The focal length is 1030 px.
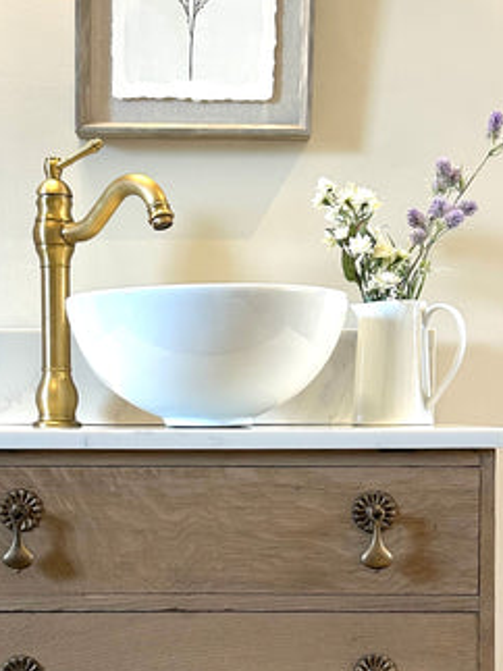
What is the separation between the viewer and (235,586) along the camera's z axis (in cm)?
99

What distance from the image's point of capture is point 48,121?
1.42 m

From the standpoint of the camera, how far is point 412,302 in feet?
4.06

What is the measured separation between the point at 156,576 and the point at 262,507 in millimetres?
124

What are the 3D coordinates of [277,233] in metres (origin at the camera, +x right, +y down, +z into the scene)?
(0.03, -0.13, 1.43)

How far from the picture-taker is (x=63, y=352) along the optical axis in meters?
1.22

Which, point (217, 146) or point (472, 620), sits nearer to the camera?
point (472, 620)

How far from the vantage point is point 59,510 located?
0.99 metres

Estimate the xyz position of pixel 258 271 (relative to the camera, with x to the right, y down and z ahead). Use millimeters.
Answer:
(9, -85, 1427)

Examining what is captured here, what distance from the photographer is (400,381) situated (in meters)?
1.23

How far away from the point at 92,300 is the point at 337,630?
16.6 inches

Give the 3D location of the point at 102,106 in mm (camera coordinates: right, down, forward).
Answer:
(-199, -300, 1418)

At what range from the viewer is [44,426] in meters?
1.18

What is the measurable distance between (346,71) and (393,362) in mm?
444

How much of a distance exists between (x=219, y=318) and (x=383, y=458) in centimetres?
21

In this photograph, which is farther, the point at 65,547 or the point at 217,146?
the point at 217,146

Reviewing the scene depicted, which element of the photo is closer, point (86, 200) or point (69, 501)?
point (69, 501)

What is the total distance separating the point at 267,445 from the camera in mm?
996

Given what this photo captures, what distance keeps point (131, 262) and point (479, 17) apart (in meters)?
0.57

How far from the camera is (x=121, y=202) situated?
1.31 metres

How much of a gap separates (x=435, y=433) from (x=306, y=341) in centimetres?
16
